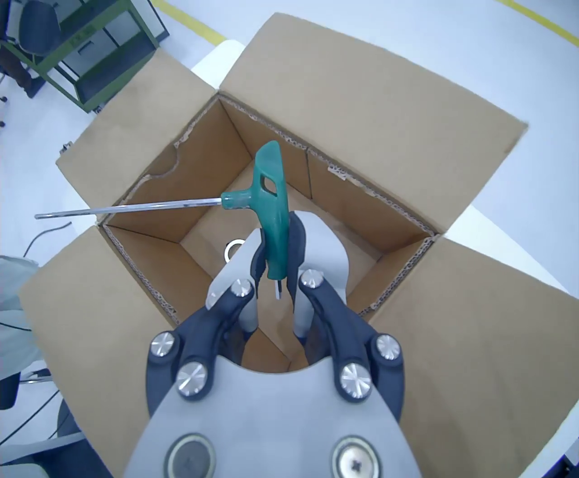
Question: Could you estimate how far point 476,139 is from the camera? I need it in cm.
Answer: Approximately 17.5 cm

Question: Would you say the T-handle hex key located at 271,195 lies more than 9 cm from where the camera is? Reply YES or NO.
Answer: YES

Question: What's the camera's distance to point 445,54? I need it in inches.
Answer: Approximately 40.8 in

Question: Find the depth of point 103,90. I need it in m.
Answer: Approximately 1.223 m

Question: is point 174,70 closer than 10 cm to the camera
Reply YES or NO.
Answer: NO

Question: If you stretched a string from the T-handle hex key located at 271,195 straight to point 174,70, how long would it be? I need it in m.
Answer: Approximately 0.289 m

